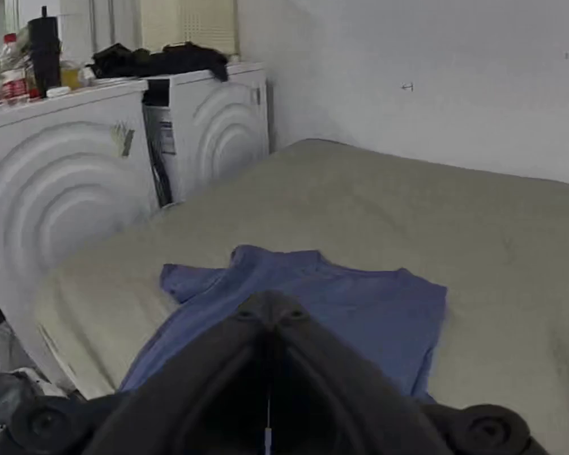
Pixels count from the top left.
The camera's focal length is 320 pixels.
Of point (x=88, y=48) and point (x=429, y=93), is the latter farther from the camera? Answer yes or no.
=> no
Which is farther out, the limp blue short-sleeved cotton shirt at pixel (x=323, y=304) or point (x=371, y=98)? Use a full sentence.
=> Of the pair the limp blue short-sleeved cotton shirt at pixel (x=323, y=304) and point (x=371, y=98), the one farther out is point (x=371, y=98).
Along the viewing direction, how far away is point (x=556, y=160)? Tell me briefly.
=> Looking through the camera, point (x=556, y=160) is about 923 mm away.
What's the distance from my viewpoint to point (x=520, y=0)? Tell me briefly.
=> The depth of point (x=520, y=0) is 727 mm.
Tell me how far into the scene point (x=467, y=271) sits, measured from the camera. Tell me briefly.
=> The image puts point (x=467, y=271) at a depth of 566 mm.
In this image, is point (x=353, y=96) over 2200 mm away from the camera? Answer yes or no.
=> no
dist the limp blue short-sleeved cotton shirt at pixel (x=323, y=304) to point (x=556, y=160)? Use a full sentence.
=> Point (x=556, y=160) lies at a distance from the limp blue short-sleeved cotton shirt at pixel (x=323, y=304) of about 1101 mm.
